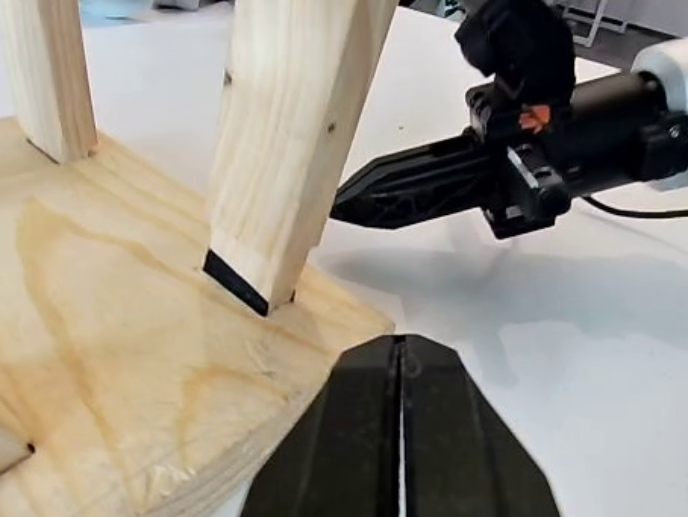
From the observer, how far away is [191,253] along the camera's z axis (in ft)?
0.65

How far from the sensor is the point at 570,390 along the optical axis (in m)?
0.18

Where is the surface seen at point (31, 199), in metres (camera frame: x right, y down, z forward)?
(-0.134, -0.024, 0.220)

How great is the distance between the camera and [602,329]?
8.20 inches

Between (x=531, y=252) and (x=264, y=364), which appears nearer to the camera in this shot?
(x=264, y=364)

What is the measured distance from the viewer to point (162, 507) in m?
0.12

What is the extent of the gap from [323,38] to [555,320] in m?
0.16

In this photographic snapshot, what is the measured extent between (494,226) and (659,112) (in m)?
0.08

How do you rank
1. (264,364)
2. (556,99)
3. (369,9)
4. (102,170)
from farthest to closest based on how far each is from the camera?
1. (102,170)
2. (556,99)
3. (264,364)
4. (369,9)

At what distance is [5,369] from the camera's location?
0.485ft

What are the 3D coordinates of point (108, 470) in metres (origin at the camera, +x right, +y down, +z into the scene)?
(-0.062, 0.056, 0.122)

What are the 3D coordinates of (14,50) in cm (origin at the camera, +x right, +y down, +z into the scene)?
(-14.0, -8.7, 22.7)

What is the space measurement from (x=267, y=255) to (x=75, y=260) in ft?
0.27

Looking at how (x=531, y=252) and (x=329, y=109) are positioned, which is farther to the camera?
(x=531, y=252)

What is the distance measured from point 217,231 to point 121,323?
0.04m

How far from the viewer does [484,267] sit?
0.24 meters

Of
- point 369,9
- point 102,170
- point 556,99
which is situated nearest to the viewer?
point 369,9

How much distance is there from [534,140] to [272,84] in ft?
0.37

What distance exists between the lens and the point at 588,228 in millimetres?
282

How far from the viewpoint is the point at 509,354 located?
0.629 ft

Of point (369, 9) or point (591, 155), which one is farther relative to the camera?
point (591, 155)

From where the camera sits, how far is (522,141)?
192 mm

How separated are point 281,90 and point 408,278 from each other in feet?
0.42
